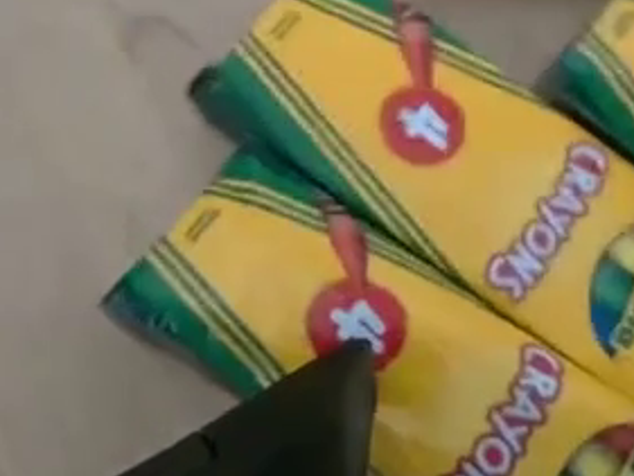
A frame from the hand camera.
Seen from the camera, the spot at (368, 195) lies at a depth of 127 millimeters.
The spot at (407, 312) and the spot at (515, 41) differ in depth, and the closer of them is the spot at (407, 312).
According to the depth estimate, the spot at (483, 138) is 127 millimeters from the camera.
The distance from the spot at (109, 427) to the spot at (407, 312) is 54 millimeters.
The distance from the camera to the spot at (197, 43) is 146 millimeters.
